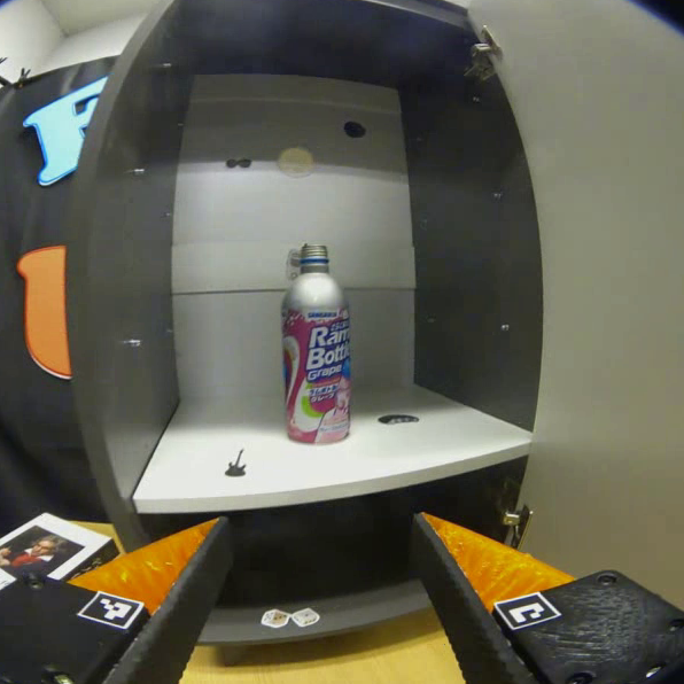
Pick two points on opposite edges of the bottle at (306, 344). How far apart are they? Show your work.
True size ~ 5.5 cm
Edges: (282, 345), (348, 343)
Apparent size = sqrt((348 - 282)**2 + (345 - 343)**2) = 66 px
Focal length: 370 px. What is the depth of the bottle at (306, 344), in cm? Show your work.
Distance = focal length * true size / apparent size = 370 * 5.5 / 66 = 30.8 cm
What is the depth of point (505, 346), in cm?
32.9
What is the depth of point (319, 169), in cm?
45.6
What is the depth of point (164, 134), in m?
0.299
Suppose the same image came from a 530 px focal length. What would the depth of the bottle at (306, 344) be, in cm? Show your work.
Distance = focal length * true size / apparent size = 530 * 5.5 / 66 = 44.2 cm
